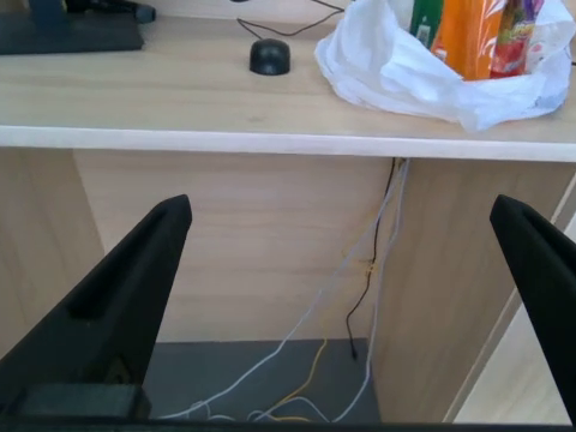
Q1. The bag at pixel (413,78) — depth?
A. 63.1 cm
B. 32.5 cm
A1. B.

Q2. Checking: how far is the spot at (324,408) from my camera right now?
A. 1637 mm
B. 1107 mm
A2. B.

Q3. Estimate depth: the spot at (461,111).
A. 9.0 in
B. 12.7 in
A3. B.

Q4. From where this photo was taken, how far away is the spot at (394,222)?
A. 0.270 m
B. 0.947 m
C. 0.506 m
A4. B.

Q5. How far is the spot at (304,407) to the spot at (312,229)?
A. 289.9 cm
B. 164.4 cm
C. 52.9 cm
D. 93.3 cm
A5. C.

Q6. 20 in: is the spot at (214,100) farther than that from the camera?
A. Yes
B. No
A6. B.

